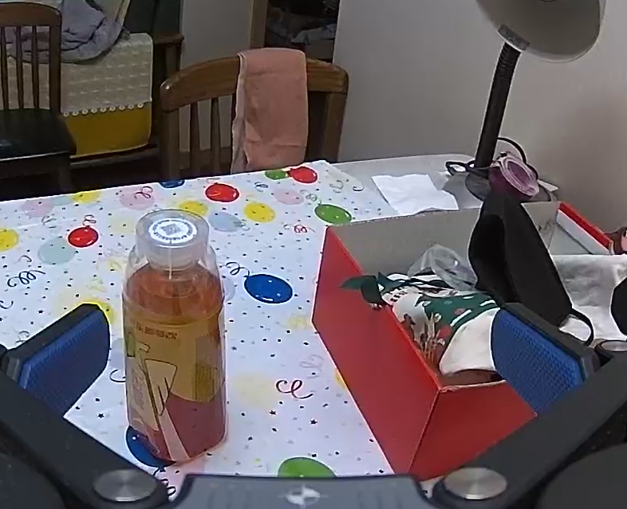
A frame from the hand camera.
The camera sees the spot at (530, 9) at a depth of 0.54 m.
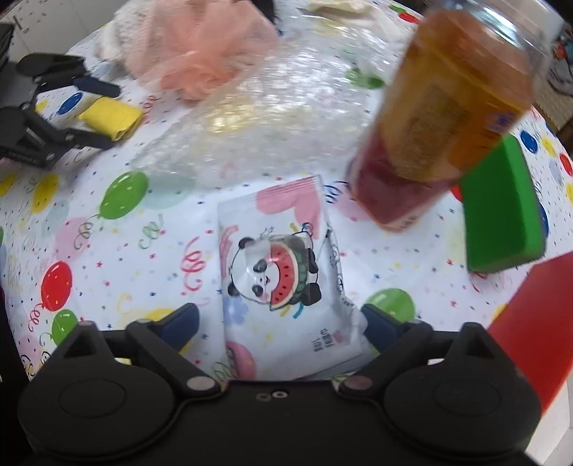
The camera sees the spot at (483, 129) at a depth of 0.08 m.
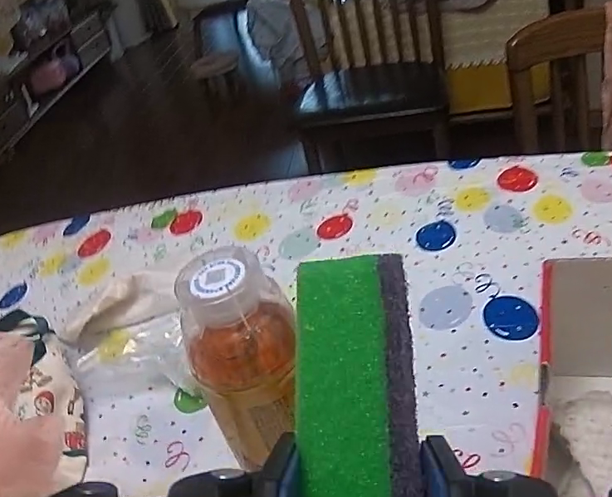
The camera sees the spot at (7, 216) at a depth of 2.75 m.
